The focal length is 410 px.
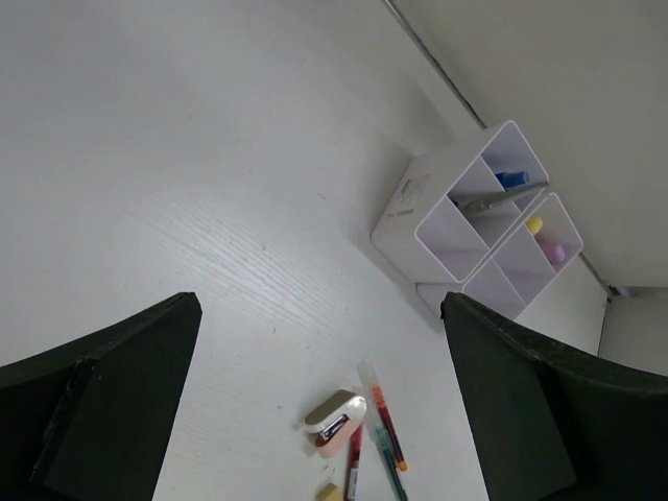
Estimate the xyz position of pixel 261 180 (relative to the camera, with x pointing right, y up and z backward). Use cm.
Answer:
(-7.2, 7.3, -39.2)

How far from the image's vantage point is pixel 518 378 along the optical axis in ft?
0.295

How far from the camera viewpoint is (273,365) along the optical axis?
0.388 m

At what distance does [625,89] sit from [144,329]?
0.615m

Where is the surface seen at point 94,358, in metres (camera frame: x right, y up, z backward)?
(-0.052, -0.022, -0.086)

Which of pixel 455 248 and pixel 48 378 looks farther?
pixel 455 248

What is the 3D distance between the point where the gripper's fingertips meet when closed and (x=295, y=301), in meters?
0.262

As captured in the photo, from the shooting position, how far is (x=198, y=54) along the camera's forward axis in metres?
0.362

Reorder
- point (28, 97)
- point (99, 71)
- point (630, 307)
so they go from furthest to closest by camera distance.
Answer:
1. point (630, 307)
2. point (99, 71)
3. point (28, 97)

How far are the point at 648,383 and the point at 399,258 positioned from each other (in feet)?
1.318

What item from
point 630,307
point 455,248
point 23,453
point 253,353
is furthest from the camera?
point 630,307

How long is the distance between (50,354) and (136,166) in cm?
27.3

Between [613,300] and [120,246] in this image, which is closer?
[120,246]

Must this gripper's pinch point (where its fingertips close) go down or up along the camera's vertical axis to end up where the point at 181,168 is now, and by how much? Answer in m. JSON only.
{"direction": "up", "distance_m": 0.091}

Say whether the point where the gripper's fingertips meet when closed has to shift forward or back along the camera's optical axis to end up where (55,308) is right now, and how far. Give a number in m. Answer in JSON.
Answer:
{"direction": "forward", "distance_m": 0.139}

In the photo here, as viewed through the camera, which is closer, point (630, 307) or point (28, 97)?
point (28, 97)

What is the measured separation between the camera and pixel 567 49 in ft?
1.617

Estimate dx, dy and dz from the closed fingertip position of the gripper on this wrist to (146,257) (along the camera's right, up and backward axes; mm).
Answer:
(-147, 15, -177)

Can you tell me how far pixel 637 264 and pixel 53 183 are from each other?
94.1cm

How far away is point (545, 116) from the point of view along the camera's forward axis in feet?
1.935

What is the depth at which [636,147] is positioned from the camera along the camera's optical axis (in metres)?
0.570

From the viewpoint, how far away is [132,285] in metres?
0.319

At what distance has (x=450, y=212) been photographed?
0.431 m

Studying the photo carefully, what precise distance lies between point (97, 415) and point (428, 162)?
1.474 feet

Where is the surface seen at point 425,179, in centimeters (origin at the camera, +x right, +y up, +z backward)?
(10.0, 8.7, -46.1)

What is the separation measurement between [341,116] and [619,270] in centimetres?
71.8

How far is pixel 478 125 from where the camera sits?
2.082ft
